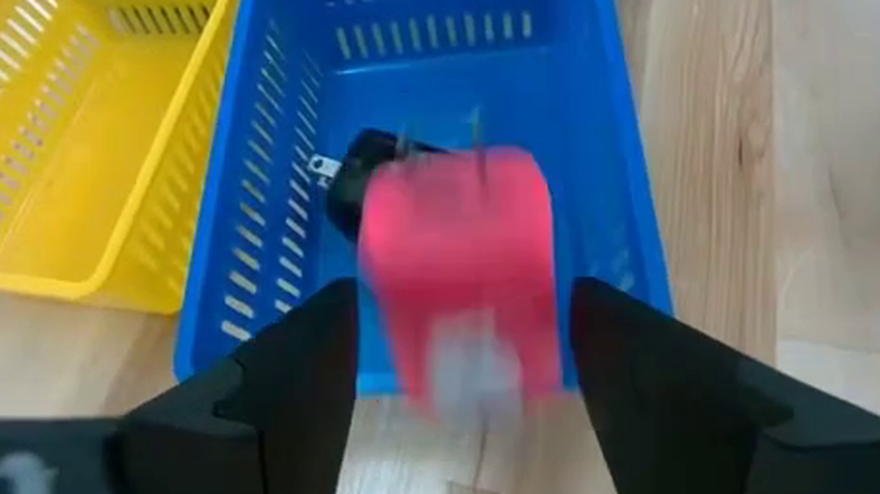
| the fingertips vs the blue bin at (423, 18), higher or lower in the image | Lower |
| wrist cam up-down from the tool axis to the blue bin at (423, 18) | Up 39 mm |
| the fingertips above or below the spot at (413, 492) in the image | Above |
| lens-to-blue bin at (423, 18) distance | 236 mm |
